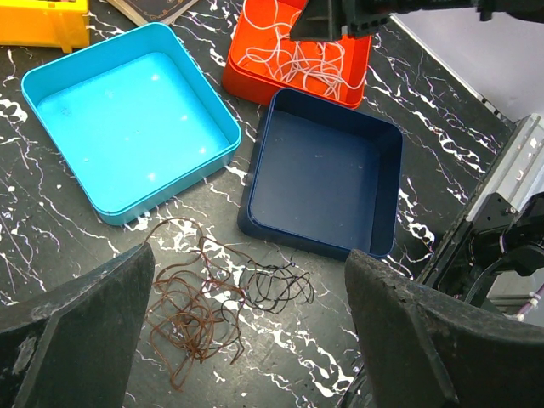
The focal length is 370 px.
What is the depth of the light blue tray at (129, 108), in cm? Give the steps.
Actual size ≈ 18.9 cm
Edges: (64, 157), (200, 72)
Apparent size = √((200 - 64)² + (157 - 72)²) = 160 px
Depth = focal length · actual size / apparent size = 370 · 18.9 / 160 = 43.7 cm
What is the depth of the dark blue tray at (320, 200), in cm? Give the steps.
Actual size ≈ 19.4 cm
Edges: (252, 157), (397, 196)
Apparent size = √((397 - 252)² + (196 - 157)²) = 150 px
Depth = focal length · actual size / apparent size = 370 · 19.4 / 150 = 47.9 cm
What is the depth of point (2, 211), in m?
0.399
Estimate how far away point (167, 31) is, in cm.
44.1
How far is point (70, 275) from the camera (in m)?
0.399
